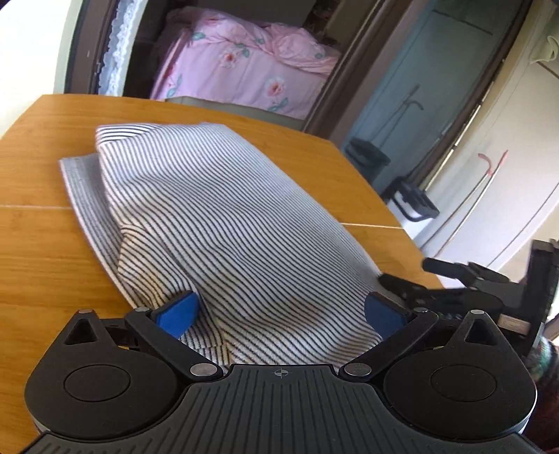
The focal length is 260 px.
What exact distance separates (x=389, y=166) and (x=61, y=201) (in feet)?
5.044

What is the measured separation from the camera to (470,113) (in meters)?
1.017

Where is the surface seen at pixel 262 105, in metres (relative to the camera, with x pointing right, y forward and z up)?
(-0.093, 1.297, 0.652)

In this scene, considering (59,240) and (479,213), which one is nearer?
(59,240)

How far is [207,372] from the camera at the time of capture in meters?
0.061

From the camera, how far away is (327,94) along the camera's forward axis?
789 mm

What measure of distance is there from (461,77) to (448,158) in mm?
483

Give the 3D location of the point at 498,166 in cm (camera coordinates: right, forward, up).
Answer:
(106.3, 91.6, 30.2)

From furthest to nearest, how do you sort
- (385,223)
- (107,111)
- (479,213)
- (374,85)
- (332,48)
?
(332,48) > (479,213) > (374,85) > (385,223) > (107,111)

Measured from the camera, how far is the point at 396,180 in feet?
4.564

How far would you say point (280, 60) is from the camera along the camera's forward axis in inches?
43.08

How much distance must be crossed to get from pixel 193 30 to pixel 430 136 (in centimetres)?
131.6

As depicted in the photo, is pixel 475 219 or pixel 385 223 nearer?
pixel 385 223

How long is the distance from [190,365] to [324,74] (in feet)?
4.778

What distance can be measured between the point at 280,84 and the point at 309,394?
1410 millimetres

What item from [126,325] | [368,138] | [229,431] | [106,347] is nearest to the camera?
[229,431]

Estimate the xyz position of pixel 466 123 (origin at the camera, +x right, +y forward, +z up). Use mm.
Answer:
(995, 1050, 555)

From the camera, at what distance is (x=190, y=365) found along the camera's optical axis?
0.064 metres

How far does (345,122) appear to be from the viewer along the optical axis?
2.679 feet

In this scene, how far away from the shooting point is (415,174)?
1.322 meters

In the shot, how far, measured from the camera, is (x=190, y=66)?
38.07 inches

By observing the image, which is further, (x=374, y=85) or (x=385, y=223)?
(x=374, y=85)

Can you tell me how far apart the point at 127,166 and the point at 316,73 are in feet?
4.303
